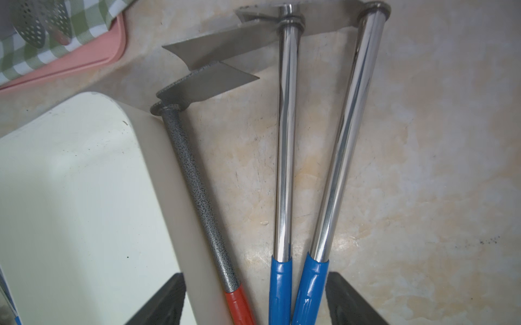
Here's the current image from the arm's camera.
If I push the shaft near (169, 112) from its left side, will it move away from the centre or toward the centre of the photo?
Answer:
Toward the centre
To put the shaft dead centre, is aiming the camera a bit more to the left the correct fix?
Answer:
Yes
